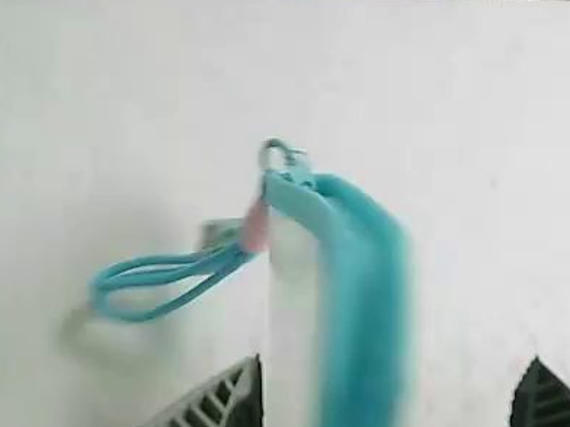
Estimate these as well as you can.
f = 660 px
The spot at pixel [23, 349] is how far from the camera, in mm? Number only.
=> 334
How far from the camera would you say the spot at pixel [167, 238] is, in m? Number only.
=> 0.367
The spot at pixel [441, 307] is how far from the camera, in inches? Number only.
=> 13.9
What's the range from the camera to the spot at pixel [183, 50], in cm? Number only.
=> 43.2
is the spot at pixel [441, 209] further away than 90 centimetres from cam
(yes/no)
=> no
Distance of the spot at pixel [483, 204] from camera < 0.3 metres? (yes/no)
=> no
